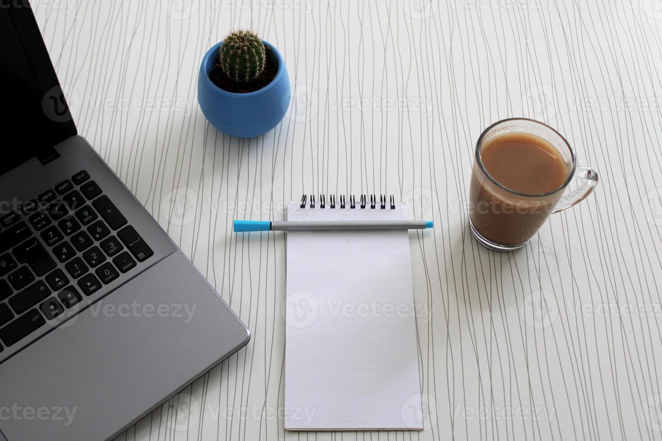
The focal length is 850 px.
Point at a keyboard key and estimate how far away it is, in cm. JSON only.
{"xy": [34, 256], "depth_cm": 66.4}
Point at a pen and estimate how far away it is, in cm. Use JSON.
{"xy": [329, 226], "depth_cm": 71.8}
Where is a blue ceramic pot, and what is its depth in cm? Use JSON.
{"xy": [243, 104], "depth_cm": 71.5}
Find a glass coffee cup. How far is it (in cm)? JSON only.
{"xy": [521, 181], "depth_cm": 67.6}
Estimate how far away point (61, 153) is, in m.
0.72
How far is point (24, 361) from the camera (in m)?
0.64
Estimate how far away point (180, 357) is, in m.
0.65
